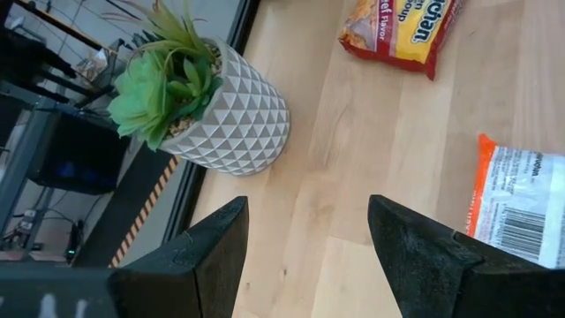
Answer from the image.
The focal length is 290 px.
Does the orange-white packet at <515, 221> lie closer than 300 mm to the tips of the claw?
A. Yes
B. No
A. Yes
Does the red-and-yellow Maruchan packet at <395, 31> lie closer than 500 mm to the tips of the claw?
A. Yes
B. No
A. Yes
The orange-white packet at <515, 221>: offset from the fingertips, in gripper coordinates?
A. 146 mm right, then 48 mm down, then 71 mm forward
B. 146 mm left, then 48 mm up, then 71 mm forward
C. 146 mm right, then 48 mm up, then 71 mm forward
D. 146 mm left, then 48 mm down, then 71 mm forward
A. 146 mm right, then 48 mm down, then 71 mm forward
